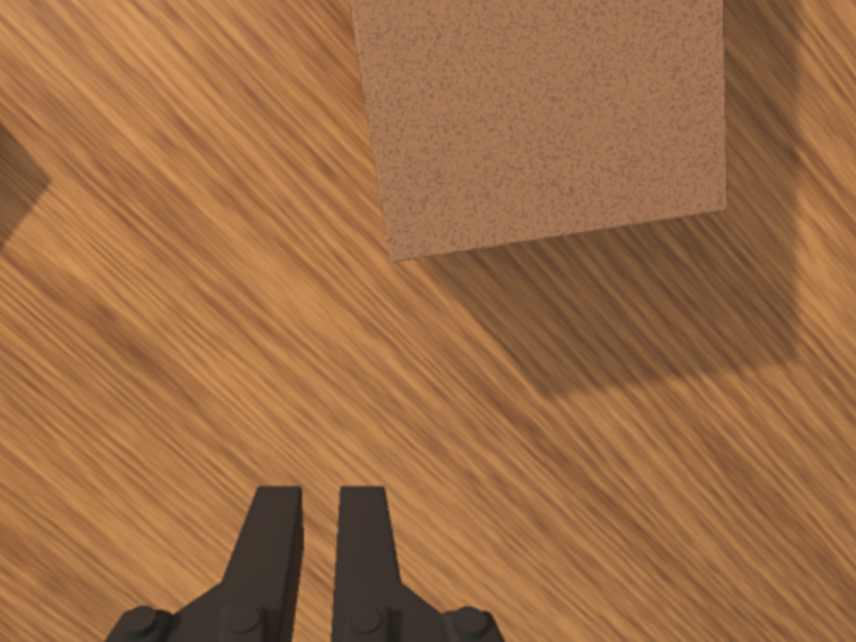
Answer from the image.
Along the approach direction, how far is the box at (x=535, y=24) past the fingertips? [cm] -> 10.5cm in the pointing direction.
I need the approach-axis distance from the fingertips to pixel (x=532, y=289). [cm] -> Roughly 18.5cm.
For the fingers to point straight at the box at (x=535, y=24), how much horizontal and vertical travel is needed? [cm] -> Approximately 6.1cm right and 9.8cm up.
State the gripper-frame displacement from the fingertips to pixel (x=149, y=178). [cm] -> Travel 9.0cm left, 3.6cm up and 18.2cm forward.
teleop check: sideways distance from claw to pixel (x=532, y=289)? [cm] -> My estimate is 8.7cm right.
